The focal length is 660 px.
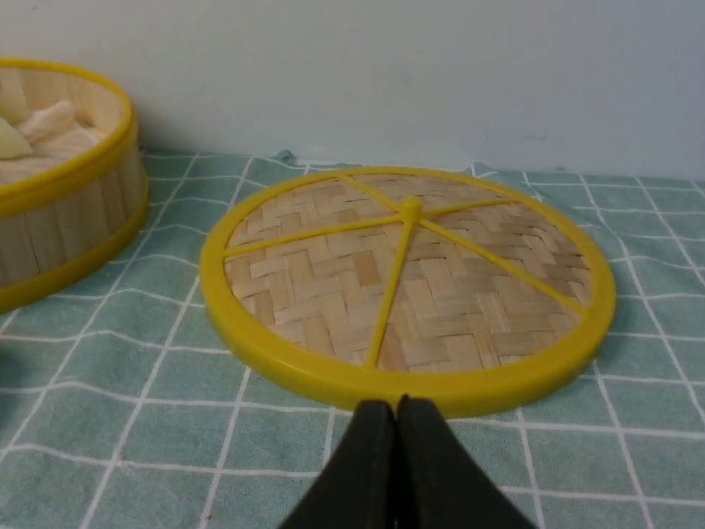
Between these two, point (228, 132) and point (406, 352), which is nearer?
point (406, 352)

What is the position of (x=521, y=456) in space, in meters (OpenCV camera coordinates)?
(0.080, 0.091, 0.314)

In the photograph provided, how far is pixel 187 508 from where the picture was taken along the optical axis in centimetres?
28.6

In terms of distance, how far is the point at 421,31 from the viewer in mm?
519

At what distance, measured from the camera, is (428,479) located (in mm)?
86

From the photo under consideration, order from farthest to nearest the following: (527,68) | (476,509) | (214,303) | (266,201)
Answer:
(527,68), (266,201), (214,303), (476,509)

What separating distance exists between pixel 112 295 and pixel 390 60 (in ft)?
0.924

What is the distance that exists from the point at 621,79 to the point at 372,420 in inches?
19.93

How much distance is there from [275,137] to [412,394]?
0.322 metres

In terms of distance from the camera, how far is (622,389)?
0.353 meters

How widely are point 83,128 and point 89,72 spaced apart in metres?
0.044

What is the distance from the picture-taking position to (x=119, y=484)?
0.295 meters

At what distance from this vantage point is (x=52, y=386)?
1.123 ft

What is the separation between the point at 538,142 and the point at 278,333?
1.054 ft

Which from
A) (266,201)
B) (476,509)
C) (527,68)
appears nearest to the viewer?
(476,509)

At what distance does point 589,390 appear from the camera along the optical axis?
1.157 ft

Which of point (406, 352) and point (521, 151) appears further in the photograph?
point (521, 151)

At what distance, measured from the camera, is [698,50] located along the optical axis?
0.513 metres

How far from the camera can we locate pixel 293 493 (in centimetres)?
29.4

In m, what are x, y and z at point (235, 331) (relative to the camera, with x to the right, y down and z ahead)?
(-0.063, 0.036, 0.359)

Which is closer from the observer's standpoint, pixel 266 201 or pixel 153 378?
pixel 153 378

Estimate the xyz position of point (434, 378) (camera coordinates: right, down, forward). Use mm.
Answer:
(41, 57, 330)

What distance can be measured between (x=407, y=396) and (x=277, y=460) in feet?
0.225
